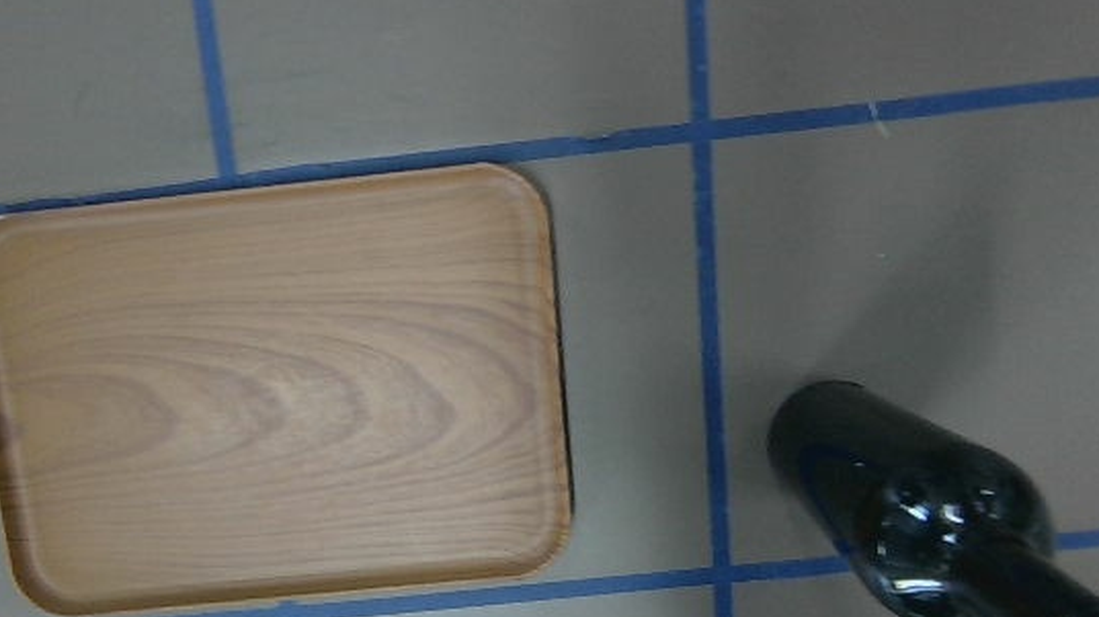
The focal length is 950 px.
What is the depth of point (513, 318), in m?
0.501
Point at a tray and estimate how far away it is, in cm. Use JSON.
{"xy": [263, 390], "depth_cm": 51.3}
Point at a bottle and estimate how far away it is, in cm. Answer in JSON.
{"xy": [935, 521], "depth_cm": 34.6}
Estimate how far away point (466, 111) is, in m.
0.485
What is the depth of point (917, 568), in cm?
34.5
